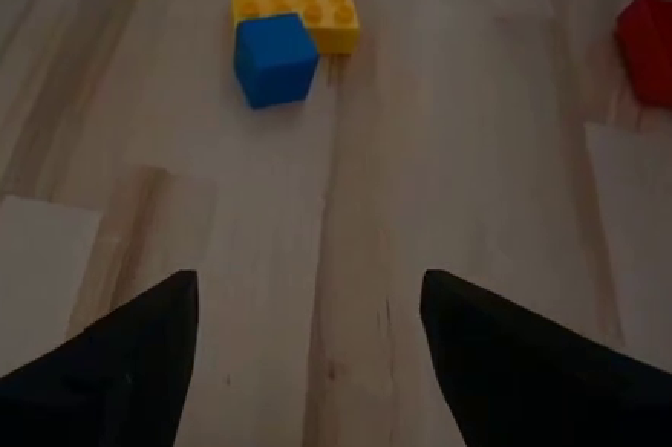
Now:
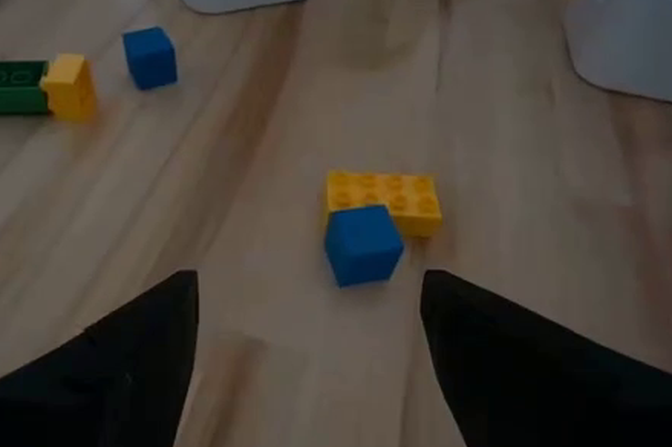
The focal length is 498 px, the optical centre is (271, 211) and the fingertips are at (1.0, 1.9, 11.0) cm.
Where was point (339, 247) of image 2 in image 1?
[249, 63]
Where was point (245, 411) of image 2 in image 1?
[154, 244]
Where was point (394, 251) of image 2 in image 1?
[308, 65]
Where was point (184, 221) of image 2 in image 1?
[71, 42]
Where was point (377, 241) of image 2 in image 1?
[290, 53]
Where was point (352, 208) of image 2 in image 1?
[262, 18]
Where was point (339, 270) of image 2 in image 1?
[249, 90]
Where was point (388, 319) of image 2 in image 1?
[305, 140]
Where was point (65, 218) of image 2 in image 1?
out of view
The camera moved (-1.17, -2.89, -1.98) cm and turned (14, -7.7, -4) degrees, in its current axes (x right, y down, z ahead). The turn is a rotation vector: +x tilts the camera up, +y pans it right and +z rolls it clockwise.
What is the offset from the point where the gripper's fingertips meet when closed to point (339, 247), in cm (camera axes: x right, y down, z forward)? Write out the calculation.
Same point in image 1: (249, 63)
Lens distortion: small
Without the rotation = (249, 63) rotated by (-14, 7.7, 4) degrees = (322, 190)
Parallax in y = 190 - 247 = -57 px
Pixels from centre = 190 - 211 = -21 px
Depth = (focal length × move down - pixels from centre × move ahead) / parallax = (498 × (-2.89) - (-21) × (-1.98)) / (-57) = (-1439.22 - 41.58) / (-57) = -1480.8 / (-57) = 26.0 cm
Right of the camera = (x - centre x) × depth / focal length = (339 - 271) × 26.0 / 498 = 3.6 cm
Down from the camera = (y - centre y) × depth / focal length = (247 - 211) × 26.0 / 498 = 1.9 cm
Offset = (right, down, depth) - fingertips = (3.6, 1.9, 26.0) - (1.0, 1.9, 11.0) = (2.6, 0.0, 15.0) cm
Would the fingertips close on that exact spot? no
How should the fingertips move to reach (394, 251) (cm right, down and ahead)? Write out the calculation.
Same point in image 1: (308, 65)
Lens distortion: small
Without the rotation = (308, 65) rotated by (-14, 7.7, 4) degrees = (380, 194)
Parallax in y = 194 - 251 = -57 px
Pixels from centre = 194 - 211 = -17 px
Depth = (focal length × move down - pixels from centre × move ahead) / parallax = (498 × (-2.89) - (-17) × (-1.98)) / (-57) = (-1439.22 - 33.66) / (-57) = -1472.88 / (-57) = 25.8 cm
Right of the camera = (x - centre x) × depth / focal length = (394 - 271) × 25.8 / 498 = 6.4 cm
Down from the camera = (y - centre y) × depth / focal length = (251 - 211) × 25.8 / 498 = 2.1 cm
Offset = (right, down, depth) - fingertips = (6.4, 2.1, 25.8) - (1.0, 1.9, 11.0) = (5.4, 0.2, 14.8) cm
Would the fingertips close on that exact spot? no
